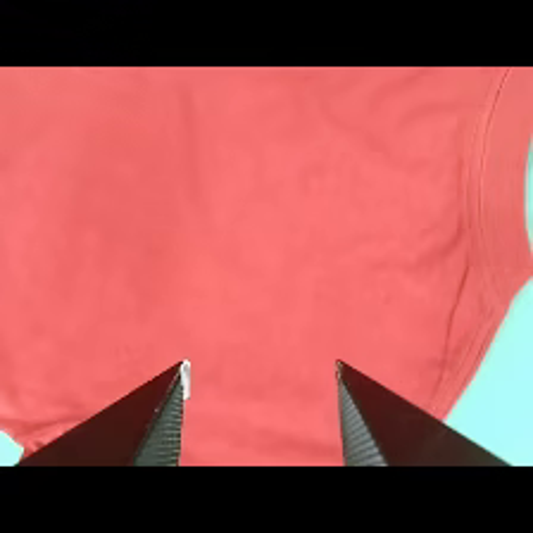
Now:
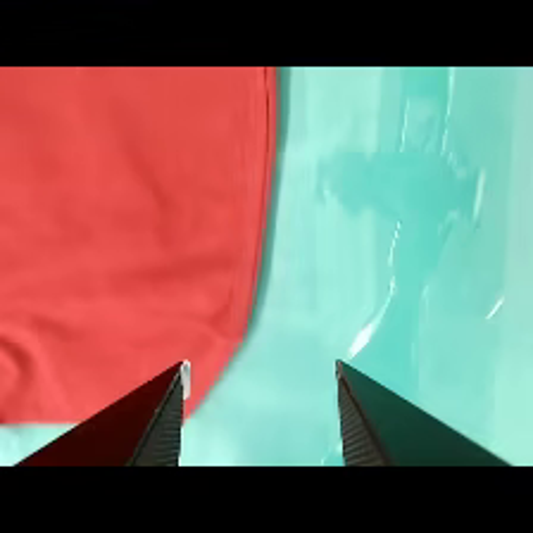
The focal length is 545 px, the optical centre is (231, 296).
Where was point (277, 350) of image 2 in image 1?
out of view
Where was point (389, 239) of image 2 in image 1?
out of view
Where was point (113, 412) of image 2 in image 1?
on the gripper
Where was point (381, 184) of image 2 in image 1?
out of view
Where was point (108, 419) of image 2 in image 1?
on the gripper
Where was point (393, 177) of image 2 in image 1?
out of view
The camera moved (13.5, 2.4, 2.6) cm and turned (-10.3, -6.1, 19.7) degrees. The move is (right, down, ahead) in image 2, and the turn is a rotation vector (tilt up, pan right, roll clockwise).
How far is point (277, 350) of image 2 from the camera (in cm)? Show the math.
Match in image 1: out of view, so can't triangulate
Depth by eye ≈ 29.4 cm
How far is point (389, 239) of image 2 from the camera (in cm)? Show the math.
Match in image 1: out of view, so can't triangulate
Depth by eye ≈ 25.6 cm
